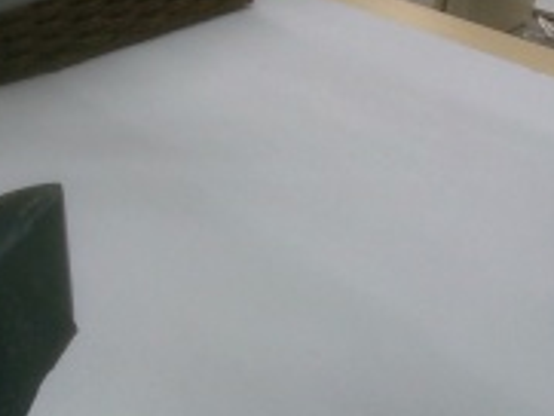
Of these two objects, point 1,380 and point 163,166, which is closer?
point 1,380

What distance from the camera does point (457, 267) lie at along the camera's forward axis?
301 millimetres

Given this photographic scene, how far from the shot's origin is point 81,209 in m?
0.32

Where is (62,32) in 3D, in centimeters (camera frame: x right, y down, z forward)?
(-14.0, -11.5, 42.5)

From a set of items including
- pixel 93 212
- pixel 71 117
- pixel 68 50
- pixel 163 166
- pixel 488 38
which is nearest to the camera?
pixel 93 212

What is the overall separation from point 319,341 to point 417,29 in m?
0.33

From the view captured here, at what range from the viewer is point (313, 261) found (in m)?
0.30

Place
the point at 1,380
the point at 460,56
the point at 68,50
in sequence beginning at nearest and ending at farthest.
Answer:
1. the point at 1,380
2. the point at 68,50
3. the point at 460,56

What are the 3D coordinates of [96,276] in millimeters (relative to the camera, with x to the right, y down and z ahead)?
(-78, 29, 285)

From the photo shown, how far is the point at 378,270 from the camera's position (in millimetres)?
296

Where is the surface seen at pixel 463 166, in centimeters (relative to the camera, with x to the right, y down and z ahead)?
(10.1, -2.3, 36.5)

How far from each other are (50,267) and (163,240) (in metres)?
0.21

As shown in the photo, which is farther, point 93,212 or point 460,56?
point 460,56

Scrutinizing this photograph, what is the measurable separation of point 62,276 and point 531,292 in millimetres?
240

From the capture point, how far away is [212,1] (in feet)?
1.66

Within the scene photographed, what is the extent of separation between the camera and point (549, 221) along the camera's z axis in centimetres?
32.9

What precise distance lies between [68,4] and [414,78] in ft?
0.77

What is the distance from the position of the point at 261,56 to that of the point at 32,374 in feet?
1.31

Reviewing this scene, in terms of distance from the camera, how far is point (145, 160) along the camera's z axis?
1.162 feet

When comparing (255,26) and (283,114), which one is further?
(255,26)

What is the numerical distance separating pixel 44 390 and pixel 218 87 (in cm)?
24.0

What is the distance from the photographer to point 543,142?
0.39 m

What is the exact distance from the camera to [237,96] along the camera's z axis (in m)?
0.42
